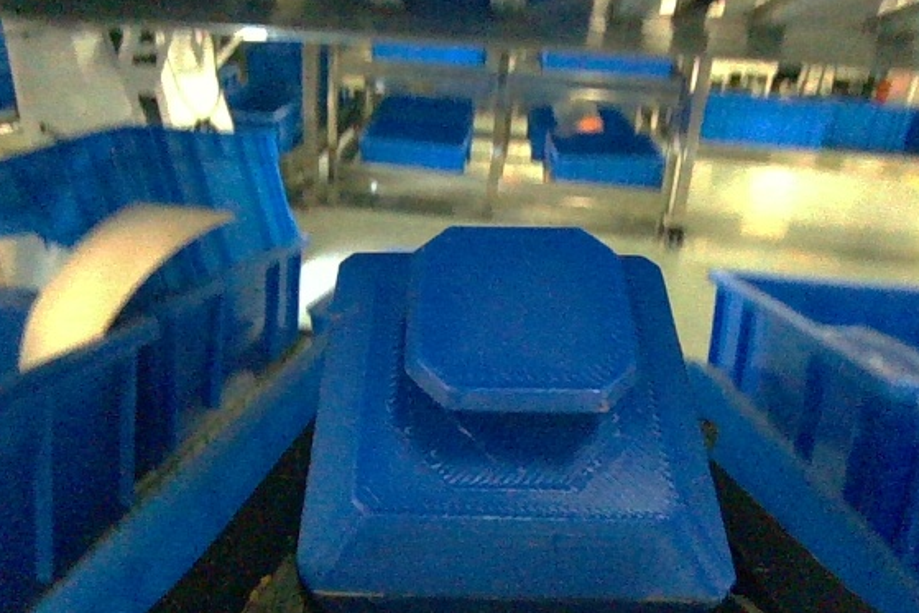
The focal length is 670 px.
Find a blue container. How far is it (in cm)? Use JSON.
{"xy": [510, 511], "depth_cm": 6.1}
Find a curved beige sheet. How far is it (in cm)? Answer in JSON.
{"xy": [125, 248], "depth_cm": 54.6}
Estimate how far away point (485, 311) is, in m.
0.066
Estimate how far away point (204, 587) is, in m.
0.061
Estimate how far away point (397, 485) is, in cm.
6.2
